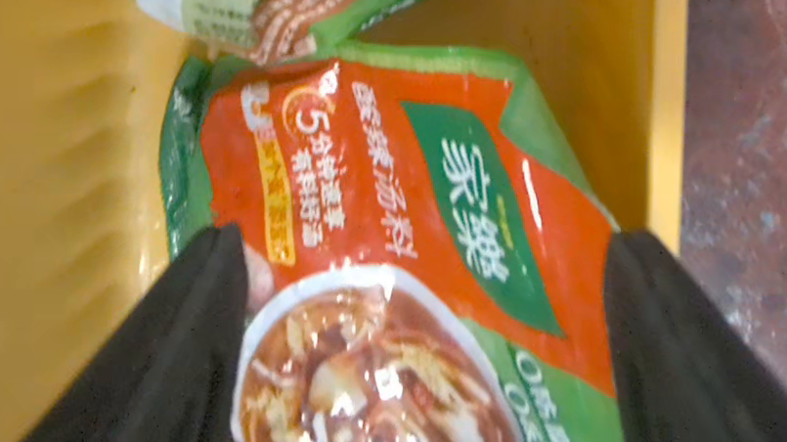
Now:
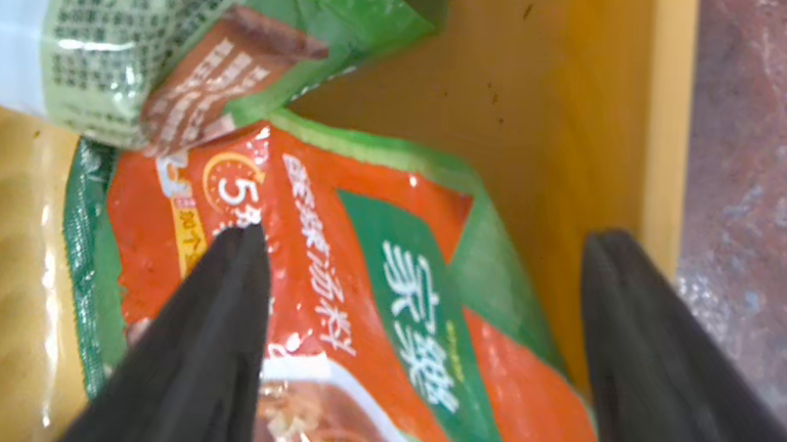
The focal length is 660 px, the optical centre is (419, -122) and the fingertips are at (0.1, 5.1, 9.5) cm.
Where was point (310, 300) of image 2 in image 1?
[376, 214]
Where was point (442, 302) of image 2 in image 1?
[493, 181]
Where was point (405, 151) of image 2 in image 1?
[459, 55]
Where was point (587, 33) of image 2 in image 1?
out of view
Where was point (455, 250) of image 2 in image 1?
[502, 116]
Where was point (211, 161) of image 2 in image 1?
[289, 96]
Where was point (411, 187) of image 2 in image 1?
[465, 86]
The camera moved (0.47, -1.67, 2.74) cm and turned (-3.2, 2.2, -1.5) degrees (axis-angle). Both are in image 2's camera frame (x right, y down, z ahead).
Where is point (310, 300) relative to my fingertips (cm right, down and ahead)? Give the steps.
Same point in image 1: (376, 214)
Lens distortion: small
Corrected for the turn = (376, 214) rotated by (3.2, -2.2, 1.5) degrees = (344, 168)
Disparity in y = 168 - 300 = -132 px
Pixels from centre = 168 - (-122) = 290 px
Depth = (focal length * move down - pixels from centre * move ahead) / disparity = (660 * (-1.67) - 290 * 2.74) / (-132) = (-1102.2 - 794.6) / (-132) = -1896.8 / (-132) = 14.4 cm
Right of the camera ≈ -2.4 cm
Down from the camera ≈ 8.6 cm
From the fingertips = (right, down, depth) - fingertips = (-2.4, 8.6, 14.4) - (0.1, 5.1, 9.5) = (-2.5, 3.5, 4.9) cm
Is that point where the fingertips would close? no
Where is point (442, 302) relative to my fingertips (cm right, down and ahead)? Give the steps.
Same point in image 1: (493, 181)
Lens distortion: small
Corrected for the turn = (493, 181) rotated by (3.2, -2.2, 1.5) degrees = (459, 138)
Disparity in y = 138 - 302 = -164 px
Pixels from centre = 138 - (-122) = 260 px
Depth = (focal length * move down - pixels from centre * move ahead) / disparity = (660 * (-1.67) - 260 * 2.74) / (-164) = (-1102.2 - 712.4) / (-164) = -1814.6 / (-164) = 11.1 cm
Right of the camera ≈ 0.4 cm
Down from the camera ≈ 6.7 cm
From the fingertips = (right, down, depth) - fingertips = (0.4, 6.7, 11.1) - (0.1, 5.1, 9.5) = (0.3, 1.6, 1.6) cm
Is that point where the fingertips would close? no
